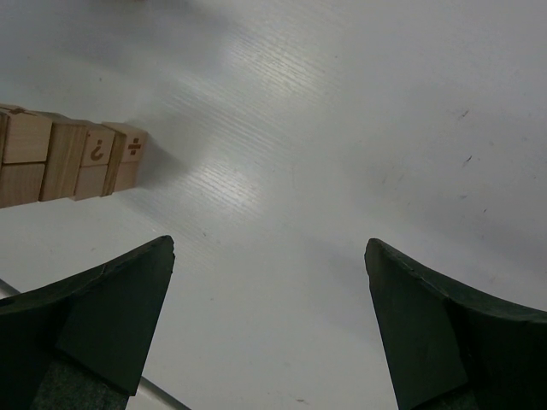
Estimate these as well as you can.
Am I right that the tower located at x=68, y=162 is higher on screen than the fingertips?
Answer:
yes
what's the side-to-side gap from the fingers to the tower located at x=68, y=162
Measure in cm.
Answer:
left by 15.4cm
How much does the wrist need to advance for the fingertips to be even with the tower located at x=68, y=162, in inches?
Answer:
about 3.9in
